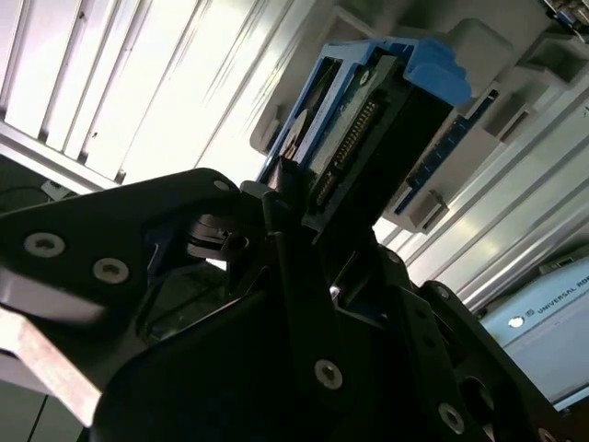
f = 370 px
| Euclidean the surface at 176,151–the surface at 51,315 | 12.7 in |
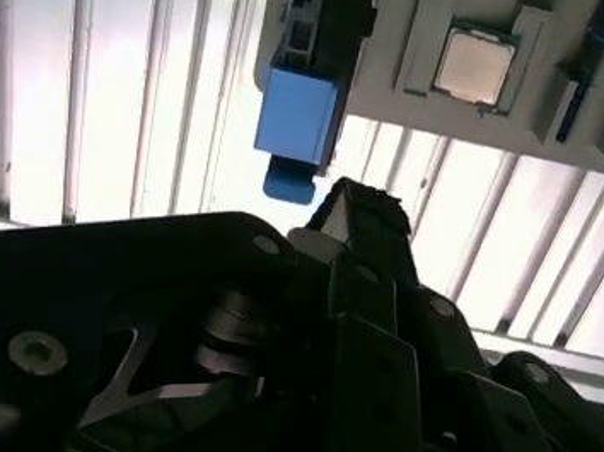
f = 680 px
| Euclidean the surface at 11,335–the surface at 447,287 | 14.6 in |
